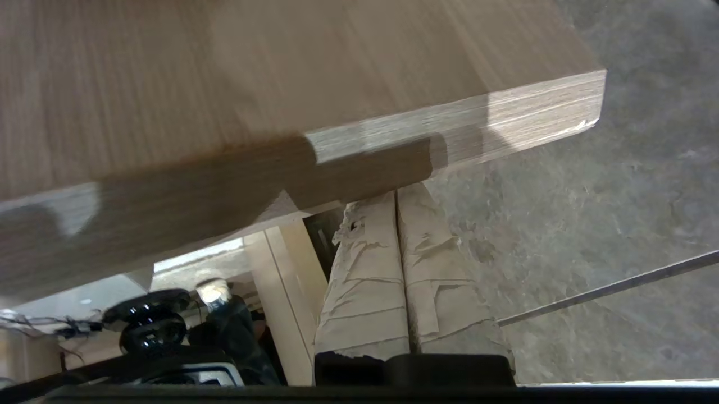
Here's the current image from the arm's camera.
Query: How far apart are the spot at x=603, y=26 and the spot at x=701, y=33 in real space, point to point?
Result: Approximately 4.7 cm.
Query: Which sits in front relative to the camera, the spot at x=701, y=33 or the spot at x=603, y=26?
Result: It's the spot at x=701, y=33.
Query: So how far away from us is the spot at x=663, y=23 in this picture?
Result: Roughly 17.2 cm from the viewpoint.
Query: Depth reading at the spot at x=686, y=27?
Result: Somewhere near 16.5 cm.
